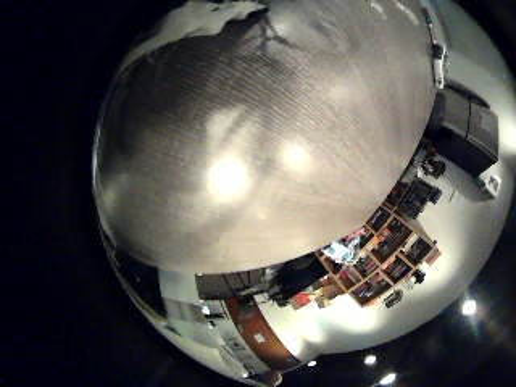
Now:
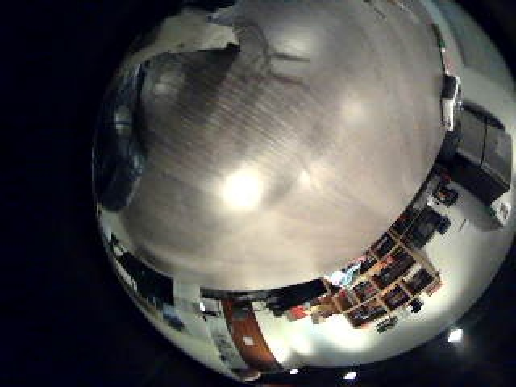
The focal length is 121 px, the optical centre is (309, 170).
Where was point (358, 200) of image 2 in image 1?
[397, 103]
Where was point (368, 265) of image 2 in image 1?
[365, 240]
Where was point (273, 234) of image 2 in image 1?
[341, 100]
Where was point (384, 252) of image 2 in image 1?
[379, 225]
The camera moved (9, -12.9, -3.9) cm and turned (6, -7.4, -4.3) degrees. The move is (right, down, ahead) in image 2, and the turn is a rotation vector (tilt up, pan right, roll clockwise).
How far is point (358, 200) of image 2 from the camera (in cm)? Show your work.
Same point in image 1: (397, 103)
Lens distortion: too large to triangulate
Depth ≈ 18.1 cm
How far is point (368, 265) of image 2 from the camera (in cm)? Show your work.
Same point in image 1: (365, 240)
Lens distortion: too large to triangulate
Depth ≈ 152.6 cm
